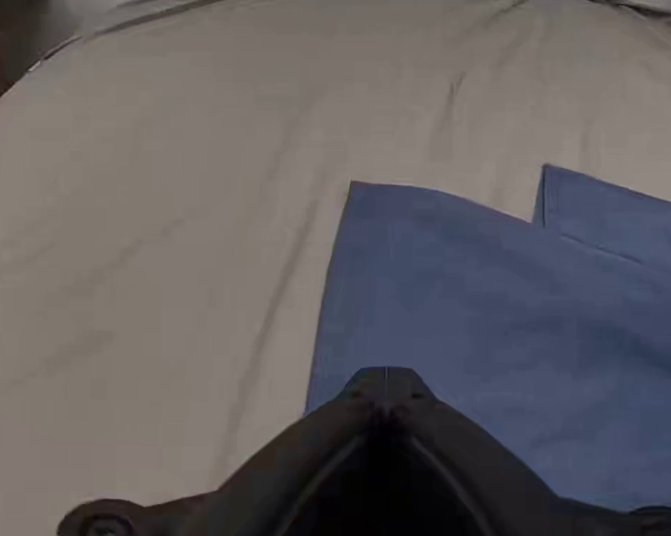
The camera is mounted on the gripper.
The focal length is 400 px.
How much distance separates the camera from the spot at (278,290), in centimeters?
35 cm
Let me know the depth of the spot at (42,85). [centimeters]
70 cm
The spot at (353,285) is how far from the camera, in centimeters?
35 cm
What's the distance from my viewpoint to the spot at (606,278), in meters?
0.32 m
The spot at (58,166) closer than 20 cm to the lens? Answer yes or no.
no
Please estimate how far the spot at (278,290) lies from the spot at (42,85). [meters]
0.81 m
